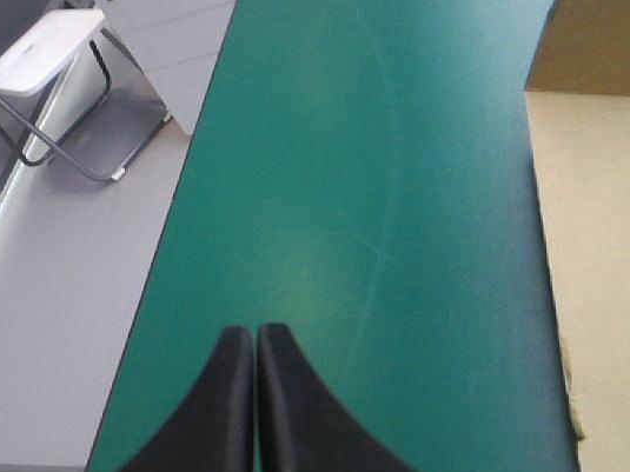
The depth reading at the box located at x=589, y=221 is thirty-three centimetres.
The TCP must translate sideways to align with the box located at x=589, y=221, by nineteen centimetres to the right.
